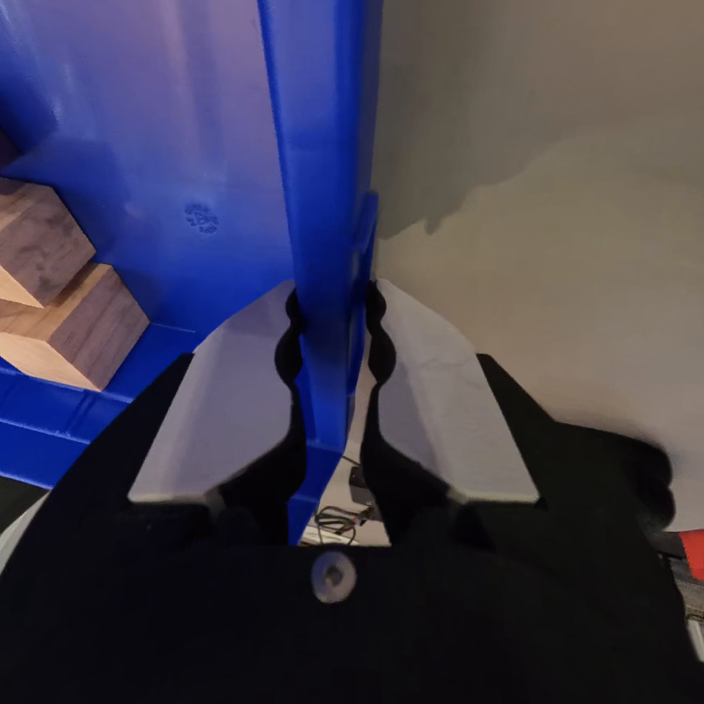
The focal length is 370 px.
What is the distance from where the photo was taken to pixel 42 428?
19.2 cm

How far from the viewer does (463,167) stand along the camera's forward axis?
11.4 cm

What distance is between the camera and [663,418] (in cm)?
20.7

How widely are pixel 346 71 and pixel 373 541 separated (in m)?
1.138

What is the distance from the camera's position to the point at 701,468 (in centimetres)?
24.1

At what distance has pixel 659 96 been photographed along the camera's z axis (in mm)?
90

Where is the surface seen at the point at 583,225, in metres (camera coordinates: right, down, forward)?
(0.076, -0.042, 0.124)

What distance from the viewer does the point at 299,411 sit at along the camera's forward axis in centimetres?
7.8

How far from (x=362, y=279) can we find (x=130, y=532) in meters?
0.085

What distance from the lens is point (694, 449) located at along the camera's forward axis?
0.225 meters

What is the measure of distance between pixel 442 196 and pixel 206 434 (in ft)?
0.342

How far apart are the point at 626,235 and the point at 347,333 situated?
9.7 centimetres

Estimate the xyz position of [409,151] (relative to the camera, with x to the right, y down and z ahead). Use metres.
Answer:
(0.018, -0.064, 0.114)

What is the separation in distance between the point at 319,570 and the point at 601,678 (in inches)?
1.30

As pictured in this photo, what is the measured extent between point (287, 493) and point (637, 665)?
0.183ft

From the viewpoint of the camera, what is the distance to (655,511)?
220 millimetres

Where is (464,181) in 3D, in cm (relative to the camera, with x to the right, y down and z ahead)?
(3.6, -5.6, 11.8)

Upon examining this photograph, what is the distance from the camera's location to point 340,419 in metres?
0.167
